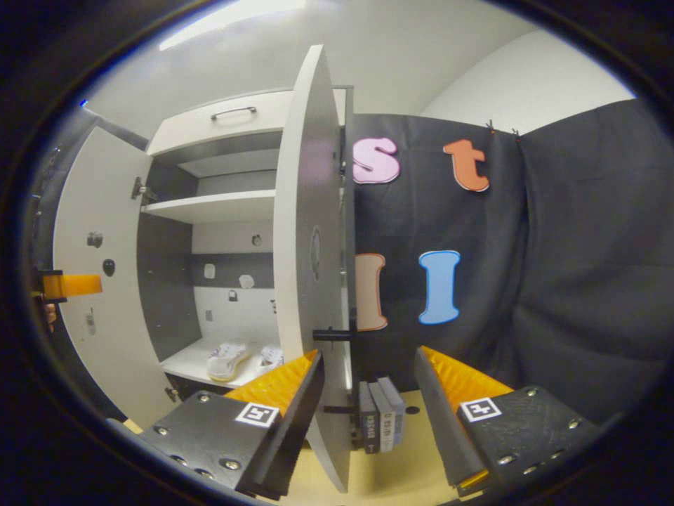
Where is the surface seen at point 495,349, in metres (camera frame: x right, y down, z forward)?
(0.670, 0.477, 0.712)

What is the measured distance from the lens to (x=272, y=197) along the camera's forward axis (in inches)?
16.38

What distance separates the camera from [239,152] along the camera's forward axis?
1.600 ft

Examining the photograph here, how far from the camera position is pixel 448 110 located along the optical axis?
54.83 inches

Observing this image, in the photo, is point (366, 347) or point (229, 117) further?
point (366, 347)

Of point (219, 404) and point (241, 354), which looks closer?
point (219, 404)

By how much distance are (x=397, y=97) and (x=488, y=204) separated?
1795 mm

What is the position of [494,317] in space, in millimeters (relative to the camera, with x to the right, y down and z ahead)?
(621, 292, 704)

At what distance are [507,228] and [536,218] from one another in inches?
5.62

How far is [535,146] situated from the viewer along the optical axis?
1.887 ft

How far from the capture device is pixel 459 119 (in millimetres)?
1255

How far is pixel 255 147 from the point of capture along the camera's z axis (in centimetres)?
46.9

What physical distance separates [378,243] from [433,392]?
71.2 cm

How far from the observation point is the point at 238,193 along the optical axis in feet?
1.320

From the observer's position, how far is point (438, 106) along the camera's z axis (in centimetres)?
152.4

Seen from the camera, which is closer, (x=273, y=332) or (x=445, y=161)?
(x=273, y=332)

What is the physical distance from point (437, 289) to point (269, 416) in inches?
31.16
